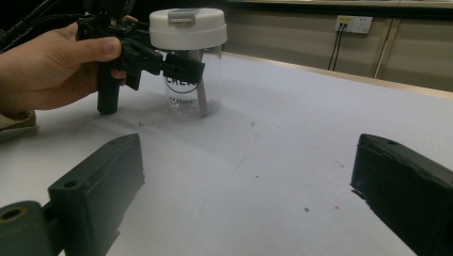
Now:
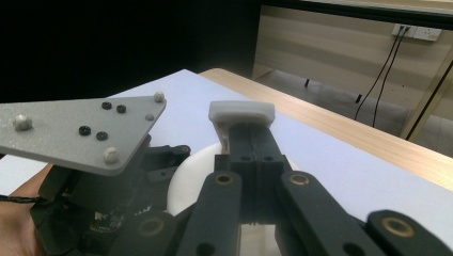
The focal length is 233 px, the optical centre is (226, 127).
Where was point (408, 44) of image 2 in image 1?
[348, 38]
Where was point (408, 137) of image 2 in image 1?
hidden
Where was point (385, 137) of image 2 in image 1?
[308, 68]
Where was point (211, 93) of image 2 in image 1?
hidden
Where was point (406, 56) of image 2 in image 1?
[347, 48]
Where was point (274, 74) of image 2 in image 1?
hidden
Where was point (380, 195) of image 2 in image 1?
[294, 81]
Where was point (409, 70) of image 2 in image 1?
[352, 60]
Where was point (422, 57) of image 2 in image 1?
[360, 47]
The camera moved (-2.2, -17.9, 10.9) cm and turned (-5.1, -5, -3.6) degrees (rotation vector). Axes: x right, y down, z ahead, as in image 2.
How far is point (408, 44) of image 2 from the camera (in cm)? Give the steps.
Match in image 1: (348, 38)
Lens distortion: small
Corrected for the turn = (348, 38) rotated by (5.1, 5, 3.6) degrees = (387, 17)
Parallax in y = 17 − 44 = -27 px
Pixels from centre = 17 − 127 = -110 px
Depth = (focal length × move down − pixels from centre × move ahead) / parallax = (233 × (-17.9) − (-110) × 10.9) / (-27) = (-4170.7 − (-1199)) / (-27) = -2971.7 / (-27) = 110.1 cm
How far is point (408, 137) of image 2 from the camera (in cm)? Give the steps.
Match in image 1: hidden, so can't triangulate
Depth ≈ 128.6 cm
